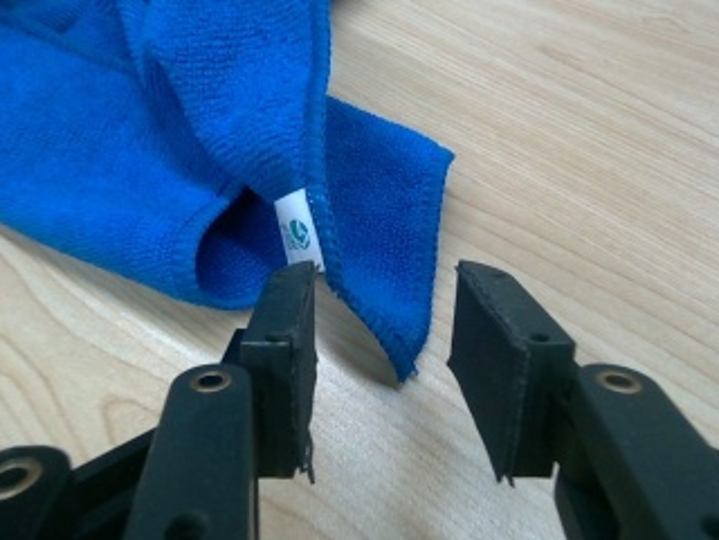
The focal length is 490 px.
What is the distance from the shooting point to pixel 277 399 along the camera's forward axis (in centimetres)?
7.2

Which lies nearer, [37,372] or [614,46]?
[37,372]

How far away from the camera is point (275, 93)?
0.13 meters

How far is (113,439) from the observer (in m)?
0.12

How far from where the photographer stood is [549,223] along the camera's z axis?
0.17 metres

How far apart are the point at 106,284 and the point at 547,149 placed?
0.16 m

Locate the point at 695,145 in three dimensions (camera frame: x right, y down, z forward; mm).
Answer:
(130, -48, 192)

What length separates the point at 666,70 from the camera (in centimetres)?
21.8

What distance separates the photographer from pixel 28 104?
0.17m

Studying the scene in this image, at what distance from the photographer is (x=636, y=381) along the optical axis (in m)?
0.07

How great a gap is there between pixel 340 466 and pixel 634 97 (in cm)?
19.1

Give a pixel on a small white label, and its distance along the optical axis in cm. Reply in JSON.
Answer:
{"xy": [299, 232], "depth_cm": 11.8}

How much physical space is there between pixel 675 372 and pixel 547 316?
3.43 inches

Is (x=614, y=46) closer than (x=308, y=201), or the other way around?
(x=308, y=201)

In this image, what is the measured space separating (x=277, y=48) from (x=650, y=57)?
0.18m

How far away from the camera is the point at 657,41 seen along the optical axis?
0.755ft

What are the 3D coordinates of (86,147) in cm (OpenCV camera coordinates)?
(-9.5, -4.2, 16.5)
